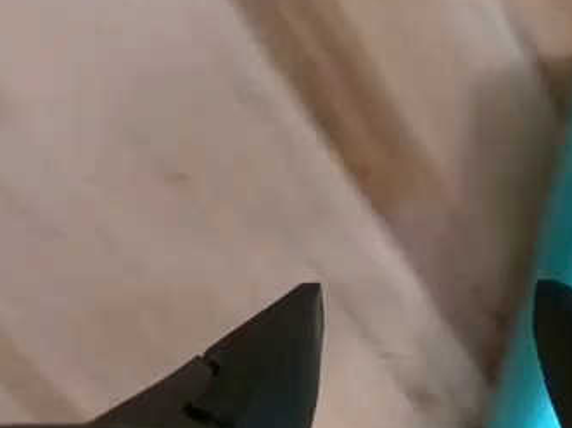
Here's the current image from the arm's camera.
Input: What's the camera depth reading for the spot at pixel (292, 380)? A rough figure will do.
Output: 0.08 meters
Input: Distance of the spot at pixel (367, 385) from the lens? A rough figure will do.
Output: 0.14 meters
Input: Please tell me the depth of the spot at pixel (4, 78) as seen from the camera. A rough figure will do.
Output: 0.12 meters
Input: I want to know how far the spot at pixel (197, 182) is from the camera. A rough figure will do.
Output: 0.12 meters
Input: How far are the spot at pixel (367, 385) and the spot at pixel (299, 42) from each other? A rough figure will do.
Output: 0.09 meters
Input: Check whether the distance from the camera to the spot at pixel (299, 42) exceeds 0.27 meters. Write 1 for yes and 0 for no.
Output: 0
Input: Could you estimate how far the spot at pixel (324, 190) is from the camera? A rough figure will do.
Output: 0.12 meters
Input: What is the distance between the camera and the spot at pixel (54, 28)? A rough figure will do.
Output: 0.11 meters
